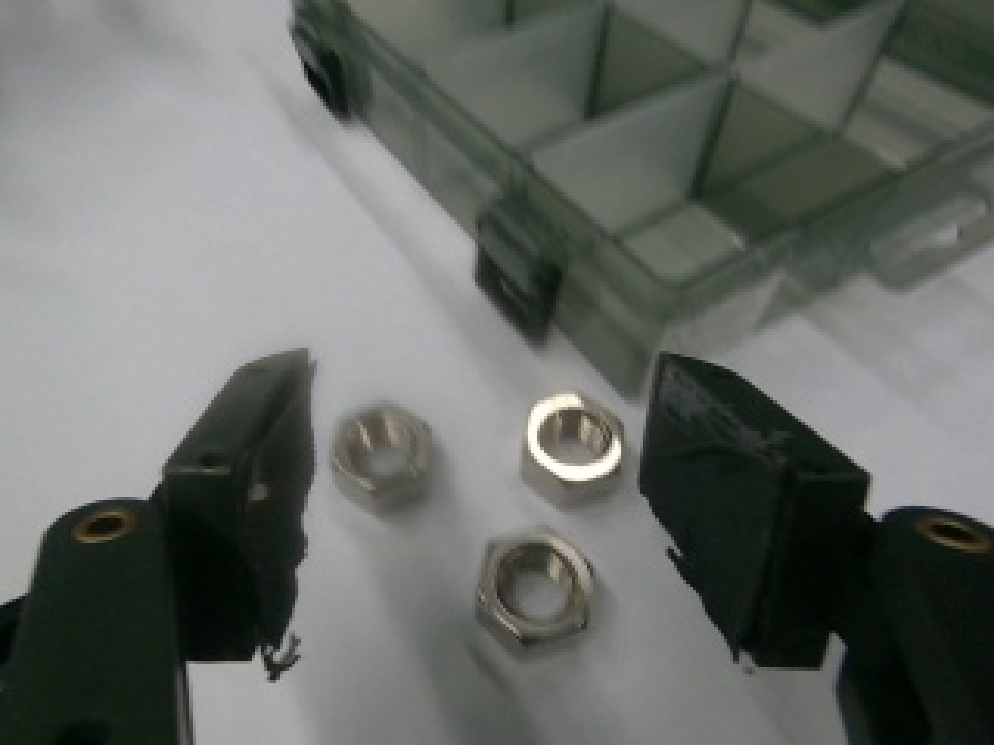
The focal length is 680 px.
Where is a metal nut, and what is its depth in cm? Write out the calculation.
Position in the image: (383, 439)
Endpoints: (382, 405), (382, 507)
Size in pixels = 507 - 405 = 102 px
True size: about 2.3 cm
Distance from the camera = focal length * true size / size in pixels = 680 * 2.3 / 102 = 15.3 cm
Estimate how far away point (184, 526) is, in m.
0.069
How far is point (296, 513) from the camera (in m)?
0.088
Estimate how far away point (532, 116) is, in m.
0.212
